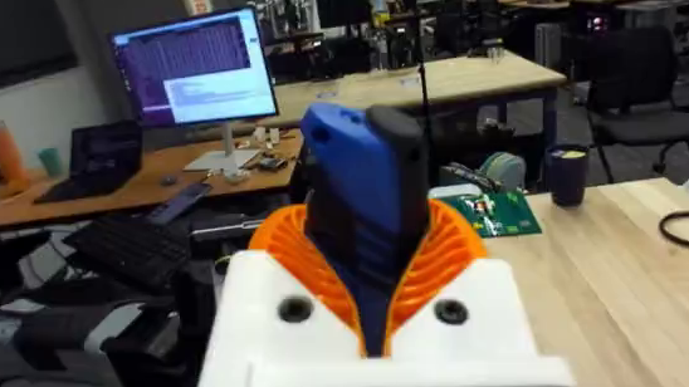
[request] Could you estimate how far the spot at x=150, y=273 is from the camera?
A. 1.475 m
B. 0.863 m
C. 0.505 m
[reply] B
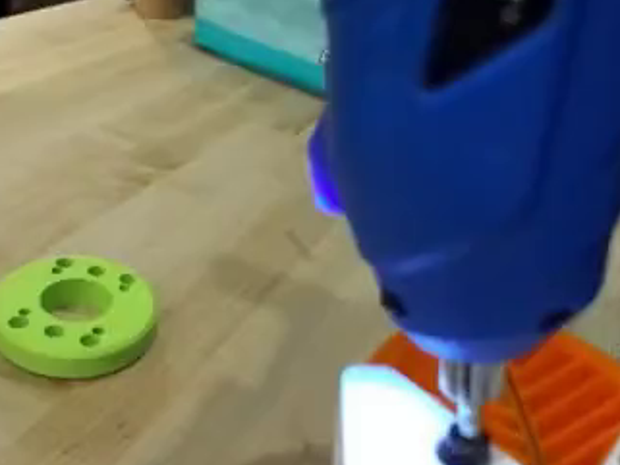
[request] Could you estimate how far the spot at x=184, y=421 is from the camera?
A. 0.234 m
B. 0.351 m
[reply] B
